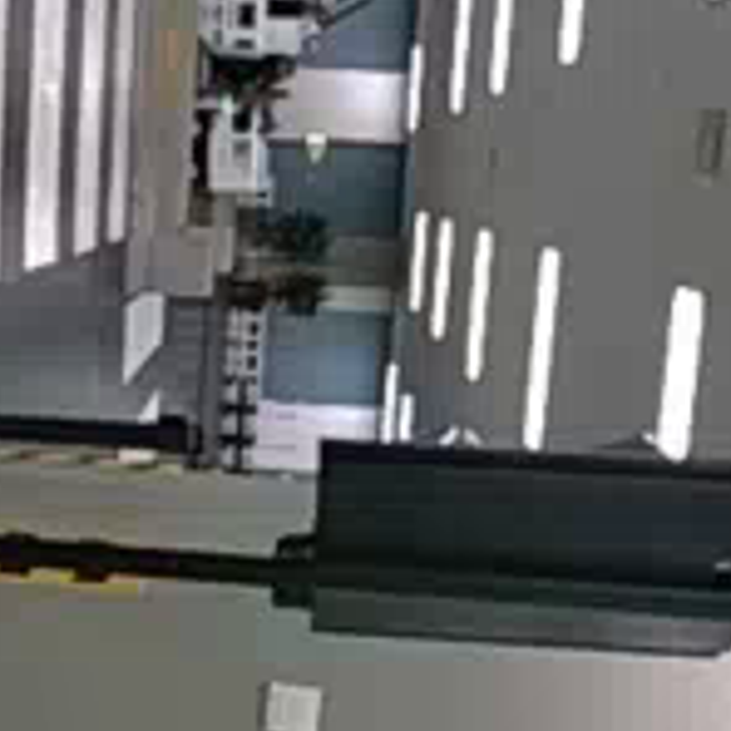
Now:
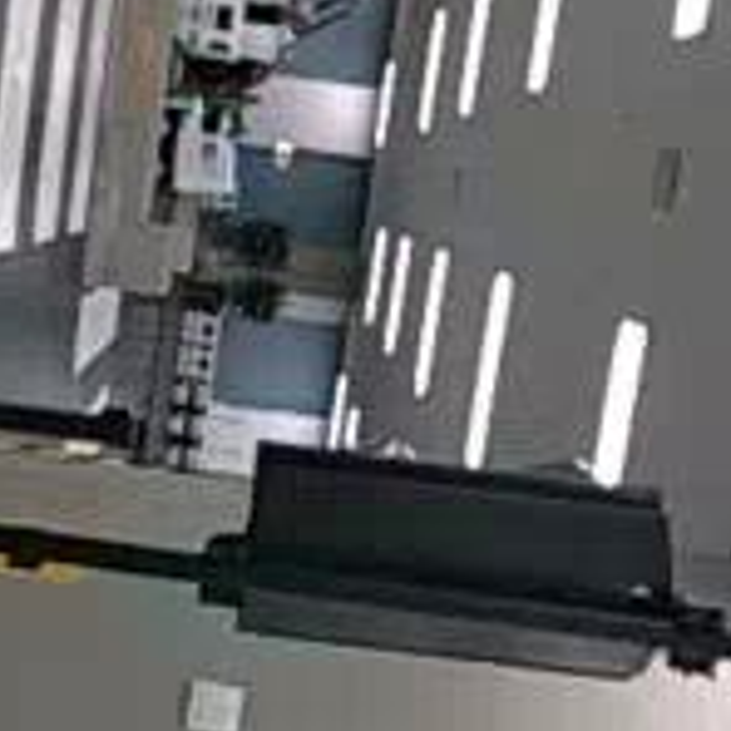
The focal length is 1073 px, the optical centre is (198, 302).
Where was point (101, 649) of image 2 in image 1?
[174, 658]
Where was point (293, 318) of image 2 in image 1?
[337, 310]
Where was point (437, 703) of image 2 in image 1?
[518, 692]
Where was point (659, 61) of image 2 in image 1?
[693, 23]
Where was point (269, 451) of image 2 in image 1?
[330, 449]
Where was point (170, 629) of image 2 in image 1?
[242, 635]
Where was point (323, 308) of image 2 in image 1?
[367, 298]
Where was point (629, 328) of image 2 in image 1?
[685, 297]
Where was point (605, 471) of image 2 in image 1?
[672, 444]
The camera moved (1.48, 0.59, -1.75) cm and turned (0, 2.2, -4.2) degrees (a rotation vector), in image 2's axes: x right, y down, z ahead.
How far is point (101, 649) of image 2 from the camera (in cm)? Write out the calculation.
Match in image 1: (174, 658)
Lens distortion: small
Corrected for the turn = (174, 658) rotated by (0, -2.2, 4.2) degrees = (107, 655)
Shift in x = 107 - 101 = 6 px, too small to triangulate
Estimated depth: about 258.4 cm
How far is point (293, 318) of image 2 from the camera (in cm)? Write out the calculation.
Match in image 1: (337, 310)
Lens distortion: small
Corrected for the turn = (337, 310) rotated by (0, -2.2, 4.2) degrees = (294, 319)
Shift in x = 294 - 293 = 1 px, too small to triangulate
Estimated depth: about 1213.7 cm
